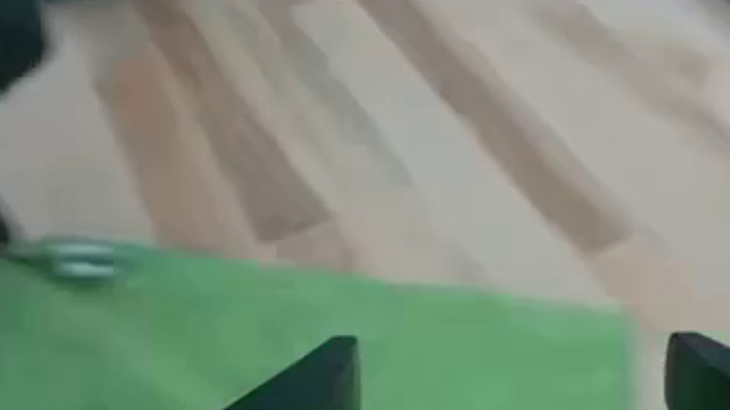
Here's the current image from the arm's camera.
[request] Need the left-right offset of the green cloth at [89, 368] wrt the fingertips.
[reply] Left by 16.5cm.
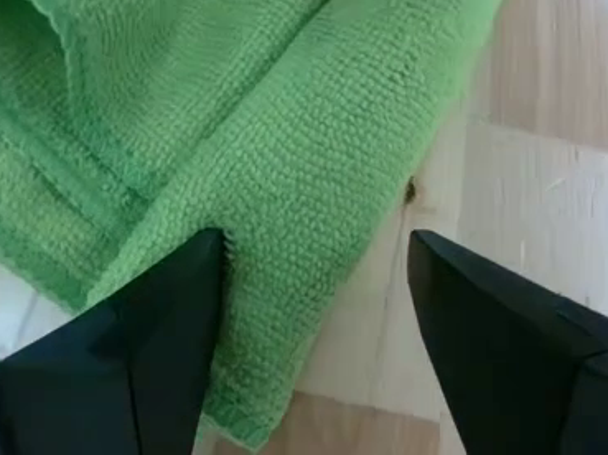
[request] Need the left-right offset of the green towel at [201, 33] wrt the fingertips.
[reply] Left by 2.5cm.
